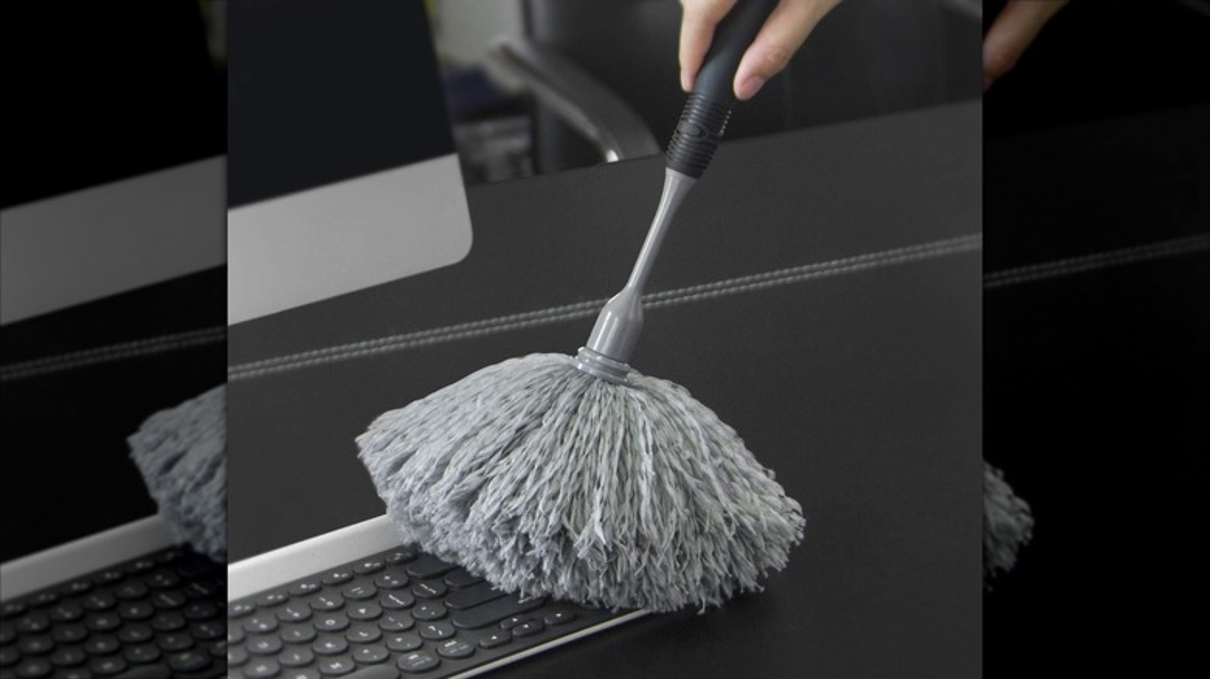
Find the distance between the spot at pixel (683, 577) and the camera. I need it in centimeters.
I'd say 95.7 cm.
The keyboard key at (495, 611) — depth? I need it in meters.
The camera is 0.948 m from the keyboard key at (495, 611).
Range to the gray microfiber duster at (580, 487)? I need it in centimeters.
The depth is 94.6 cm.
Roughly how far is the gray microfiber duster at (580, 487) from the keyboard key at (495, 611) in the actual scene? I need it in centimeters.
I'd say 7.3 cm.
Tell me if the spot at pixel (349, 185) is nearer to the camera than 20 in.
No.
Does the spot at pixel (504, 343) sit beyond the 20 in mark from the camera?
Yes.
